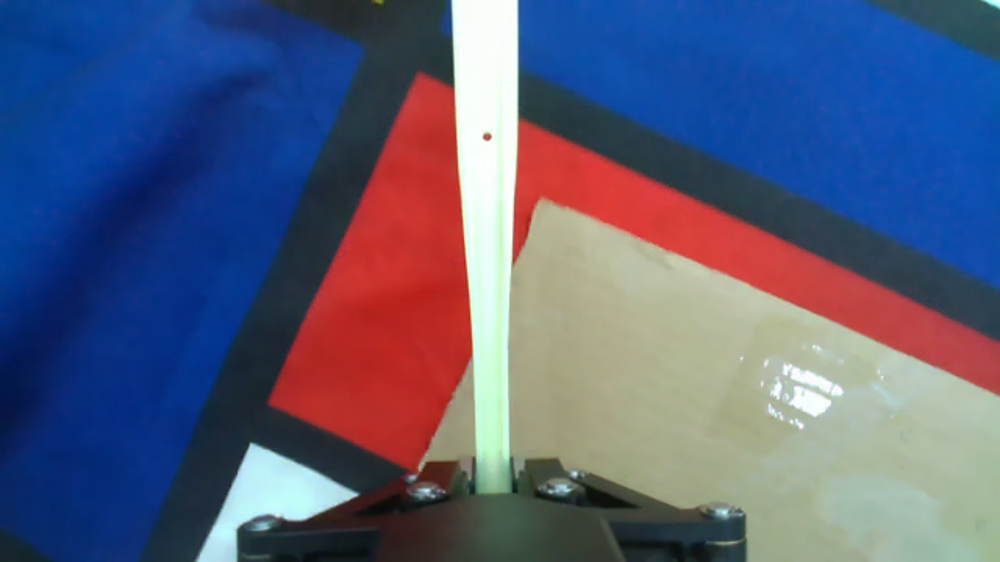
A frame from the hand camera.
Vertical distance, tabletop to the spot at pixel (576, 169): 0.000 m.
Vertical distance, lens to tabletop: 0.300 m.
